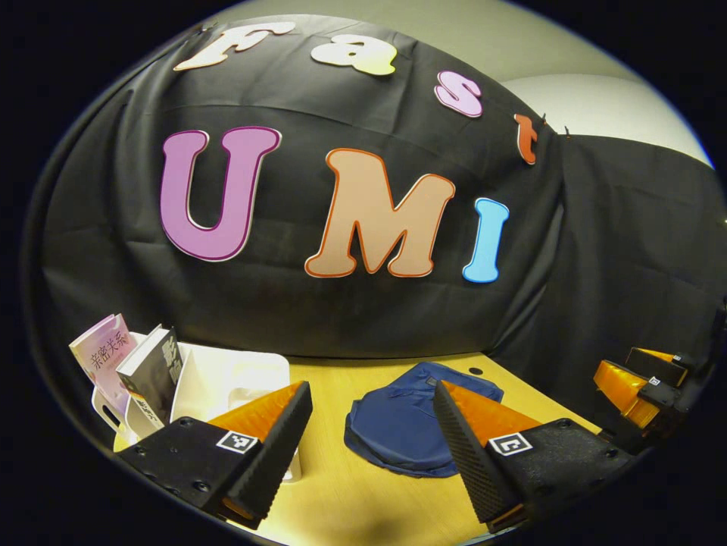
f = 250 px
Depth to the dark blue schoolbag at x=403, y=424, please.
(1) 44.7 cm
(2) 74.5 cm
(3) 26.8 cm
(1)
How much distance separates the camera from point x=421, y=322?
(1) 66.7 cm
(2) 124.0 cm
(1)
I'd like the distance from the camera to point x=267, y=158.
(1) 79.8 cm
(2) 39.8 cm
(2)
How far would I have to move to get from the dark blue schoolbag at x=403, y=424 to point x=251, y=134 in a straight line?
(1) 72.5 cm
(2) 49.4 cm
(1)
What distance is point x=435, y=122 from the camera at?
(1) 45.2 cm
(2) 10.8 cm
(3) 5.2 cm
(4) 22.0 cm
(1)
Work out how far point x=545, y=172 is from the camera's viewpoint.
(1) 60.5 cm
(2) 32.6 cm
(3) 17.6 cm
(1)
With point x=294, y=162 as zero, what's the depth of point x=513, y=273?
(1) 28.0 cm
(2) 18.1 cm
(1)
How much distance separates the camera from point x=251, y=134?
(1) 7.3 cm
(2) 31.6 cm
(3) 15.2 cm
(4) 65.7 cm
(2)
